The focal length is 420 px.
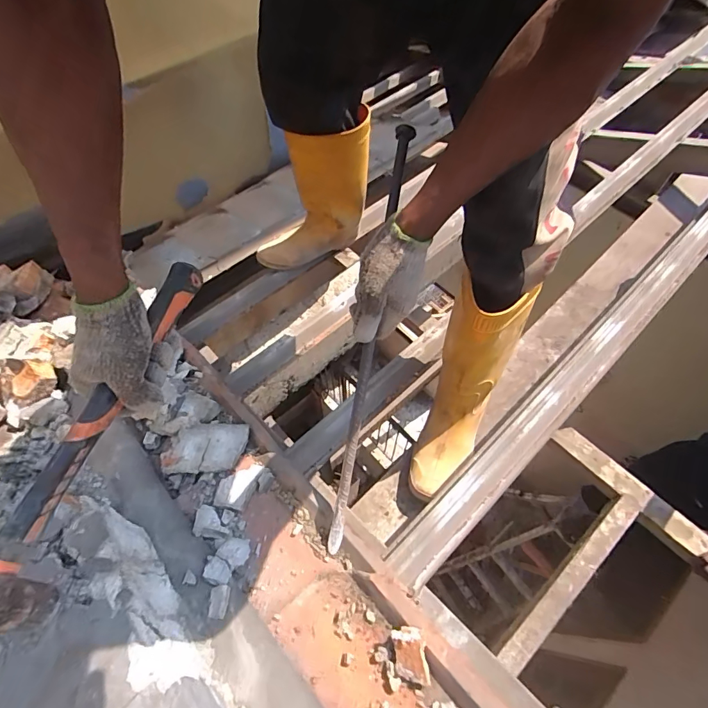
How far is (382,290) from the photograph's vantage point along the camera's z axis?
0.45 meters

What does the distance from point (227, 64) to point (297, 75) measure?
86.6 centimetres

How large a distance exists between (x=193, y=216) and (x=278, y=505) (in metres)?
1.11

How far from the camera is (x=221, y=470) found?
1.918 feet

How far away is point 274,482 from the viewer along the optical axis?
0.56 meters

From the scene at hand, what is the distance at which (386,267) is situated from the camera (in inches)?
17.42

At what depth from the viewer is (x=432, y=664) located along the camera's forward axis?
1.275 feet

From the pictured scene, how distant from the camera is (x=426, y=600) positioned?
0.50 metres

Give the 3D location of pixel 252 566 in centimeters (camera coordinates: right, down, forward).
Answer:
(-11.8, 24.7, 49.0)

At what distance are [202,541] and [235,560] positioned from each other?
5.2cm

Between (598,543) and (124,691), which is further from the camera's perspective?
(598,543)

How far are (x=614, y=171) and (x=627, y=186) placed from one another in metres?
0.05

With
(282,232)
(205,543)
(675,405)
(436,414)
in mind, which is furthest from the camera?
(675,405)

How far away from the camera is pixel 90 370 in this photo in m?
0.38

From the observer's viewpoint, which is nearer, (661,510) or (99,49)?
(99,49)

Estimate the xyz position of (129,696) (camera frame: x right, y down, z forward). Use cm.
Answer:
(-17.2, 26.1, 32.2)

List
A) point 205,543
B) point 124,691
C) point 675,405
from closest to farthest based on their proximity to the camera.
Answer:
1. point 124,691
2. point 205,543
3. point 675,405

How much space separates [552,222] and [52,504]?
0.56 metres

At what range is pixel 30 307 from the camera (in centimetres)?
95.0

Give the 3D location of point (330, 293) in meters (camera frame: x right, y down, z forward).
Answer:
(-0.064, -0.161, 1.132)

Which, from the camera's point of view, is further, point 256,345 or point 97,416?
point 256,345

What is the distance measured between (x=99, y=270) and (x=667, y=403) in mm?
1669

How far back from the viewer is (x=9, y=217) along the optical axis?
107.0 cm
